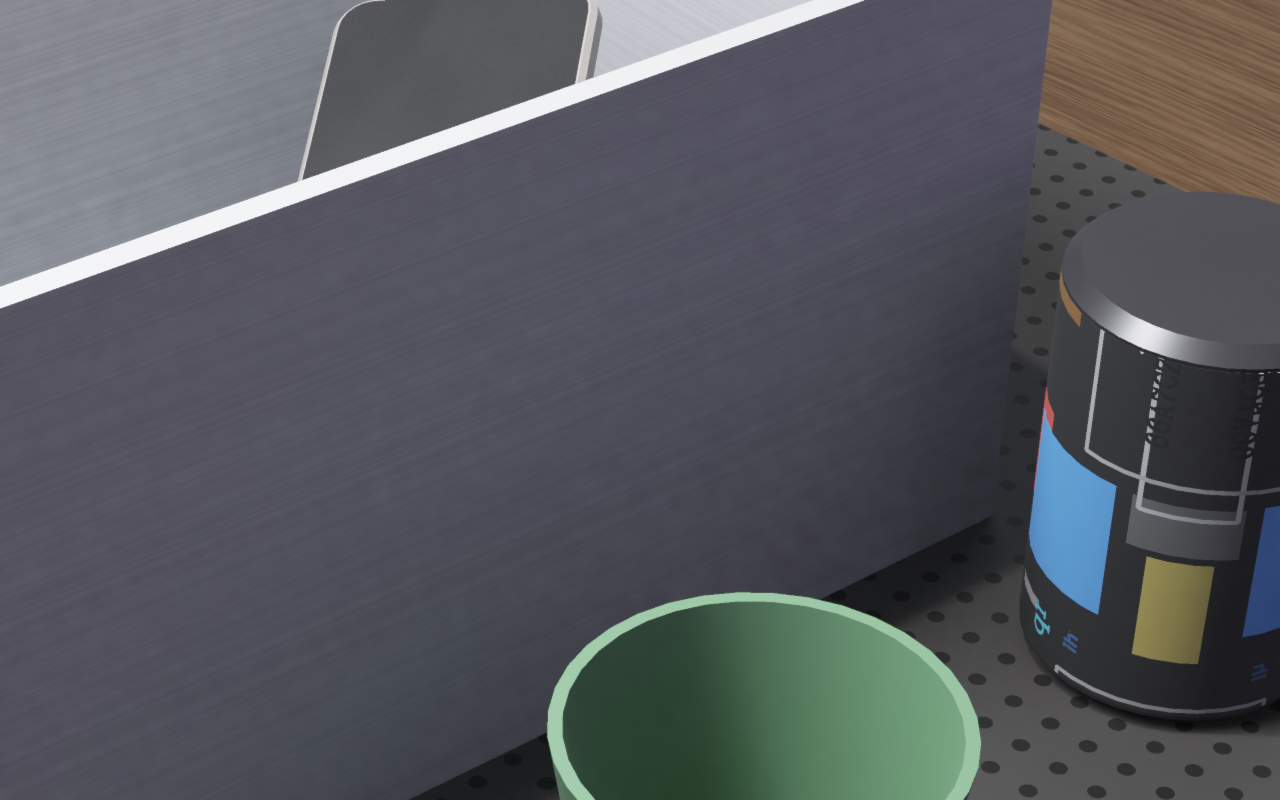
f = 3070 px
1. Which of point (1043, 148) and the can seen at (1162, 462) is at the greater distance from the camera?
point (1043, 148)
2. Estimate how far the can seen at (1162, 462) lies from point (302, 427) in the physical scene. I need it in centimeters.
about 19.9 cm
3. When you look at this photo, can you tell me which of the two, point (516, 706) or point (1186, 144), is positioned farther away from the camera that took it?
point (1186, 144)
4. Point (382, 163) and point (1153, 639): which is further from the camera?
point (1153, 639)
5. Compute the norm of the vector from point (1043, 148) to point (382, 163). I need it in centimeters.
about 39.7 cm
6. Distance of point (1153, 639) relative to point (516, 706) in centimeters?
about 15.1 cm
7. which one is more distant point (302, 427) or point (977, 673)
point (977, 673)
